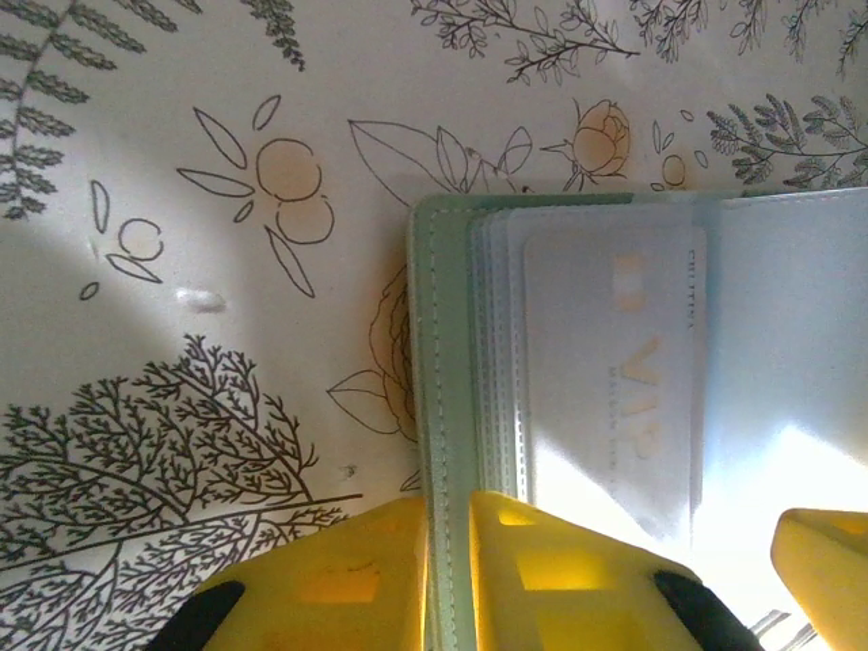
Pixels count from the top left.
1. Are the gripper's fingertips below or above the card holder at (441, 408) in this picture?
below
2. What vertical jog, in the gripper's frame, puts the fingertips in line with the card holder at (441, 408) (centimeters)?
up 1.7cm
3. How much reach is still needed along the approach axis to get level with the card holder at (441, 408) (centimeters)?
1.0cm
